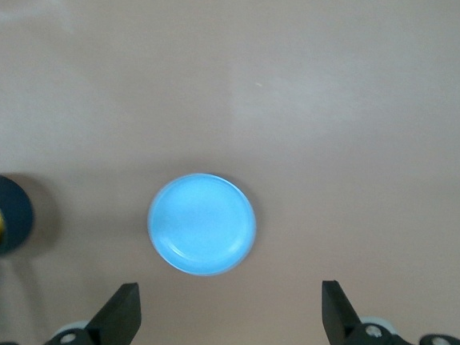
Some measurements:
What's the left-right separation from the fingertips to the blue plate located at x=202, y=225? left: 0.079 m
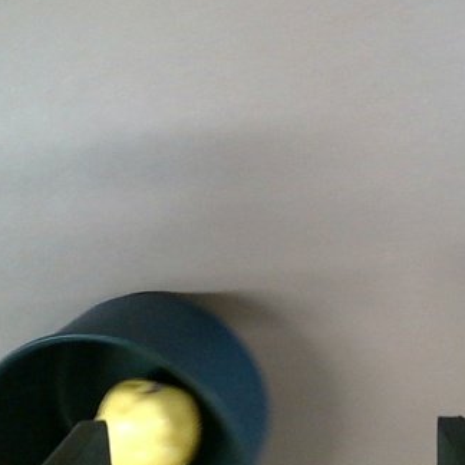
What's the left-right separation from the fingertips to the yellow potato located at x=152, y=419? left: 0.084 m
